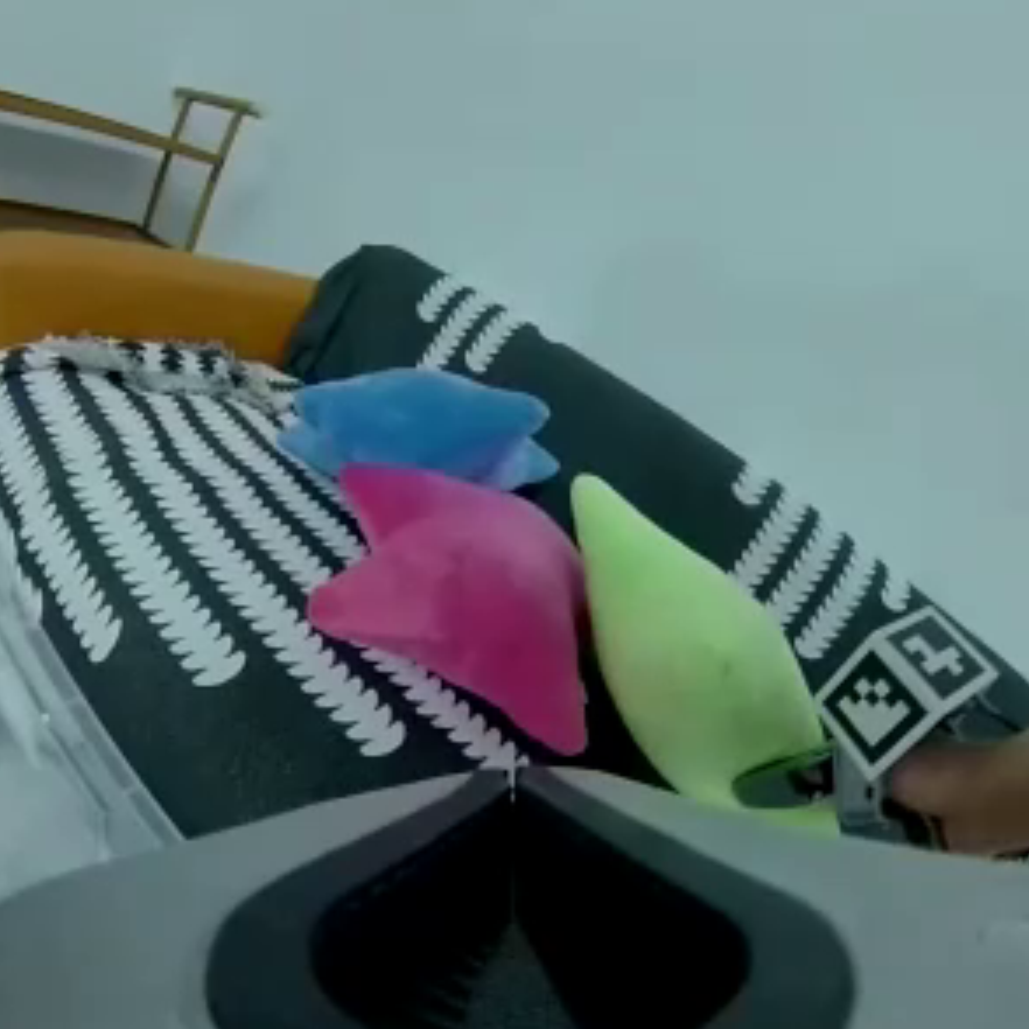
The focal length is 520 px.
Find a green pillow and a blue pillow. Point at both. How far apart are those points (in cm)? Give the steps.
Green pillow: at (684, 638), depth ≈ 38.5 cm
Blue pillow: at (414, 428), depth ≈ 55.6 cm
Difference across the image ≈ 30.7 cm
Depth difference = 55.6 - 38.5 = 17.1 cm
Straight-line distance = sqrt(difference across the image^2 + depth difference^2) = sqrt(30.7^2 + 17.1^2) = 35.1 cm
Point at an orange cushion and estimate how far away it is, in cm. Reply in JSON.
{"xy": [124, 288], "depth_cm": 57.8}
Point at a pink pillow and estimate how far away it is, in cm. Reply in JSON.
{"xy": [460, 596], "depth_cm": 41.6}
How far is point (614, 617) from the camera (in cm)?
41.3
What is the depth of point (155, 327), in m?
0.650
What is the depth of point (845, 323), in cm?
71.9
